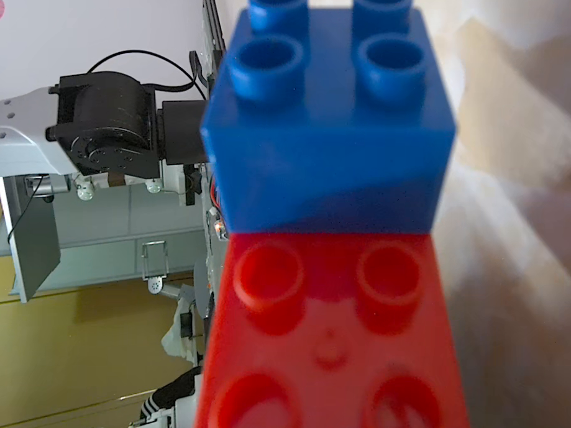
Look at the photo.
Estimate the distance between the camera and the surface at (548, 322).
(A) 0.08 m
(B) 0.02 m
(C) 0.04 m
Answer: (A)
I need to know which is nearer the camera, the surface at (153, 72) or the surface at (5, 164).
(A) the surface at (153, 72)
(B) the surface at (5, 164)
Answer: (B)
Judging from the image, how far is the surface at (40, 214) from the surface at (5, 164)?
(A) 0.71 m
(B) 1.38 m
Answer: (A)
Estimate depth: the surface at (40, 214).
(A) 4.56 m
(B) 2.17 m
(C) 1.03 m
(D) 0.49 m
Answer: (C)
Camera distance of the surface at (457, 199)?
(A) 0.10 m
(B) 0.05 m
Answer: (A)
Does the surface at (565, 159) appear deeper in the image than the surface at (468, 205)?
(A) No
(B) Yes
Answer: (A)
